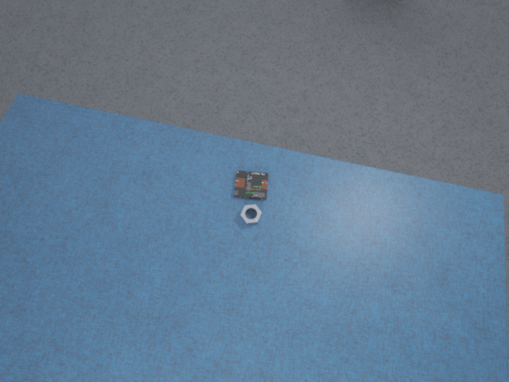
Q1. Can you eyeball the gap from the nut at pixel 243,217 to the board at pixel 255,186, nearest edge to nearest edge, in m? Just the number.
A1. 0.019

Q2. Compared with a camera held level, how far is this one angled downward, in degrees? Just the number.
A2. 69

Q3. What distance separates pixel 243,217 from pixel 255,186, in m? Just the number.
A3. 0.077

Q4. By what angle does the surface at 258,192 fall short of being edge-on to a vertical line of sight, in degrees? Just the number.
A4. 90

